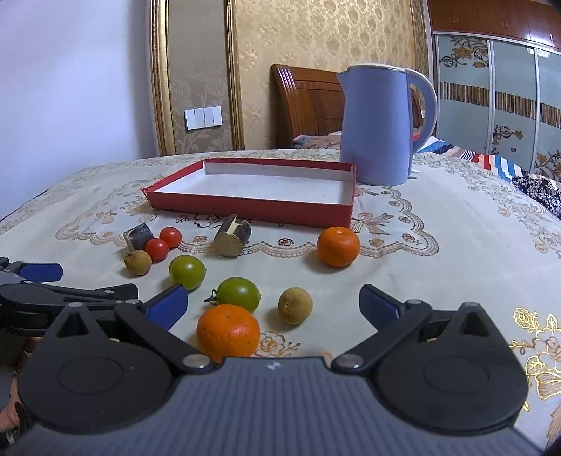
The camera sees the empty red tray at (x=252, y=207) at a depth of 344 millimeters.
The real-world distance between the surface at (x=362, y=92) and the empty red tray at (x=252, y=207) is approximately 308 millimeters.
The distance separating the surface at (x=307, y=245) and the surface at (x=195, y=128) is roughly 986 millimeters.
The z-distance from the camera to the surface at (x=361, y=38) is 1582 millimeters.
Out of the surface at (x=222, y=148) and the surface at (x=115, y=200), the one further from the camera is the surface at (x=222, y=148).
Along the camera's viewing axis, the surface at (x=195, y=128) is 1085 millimeters out.
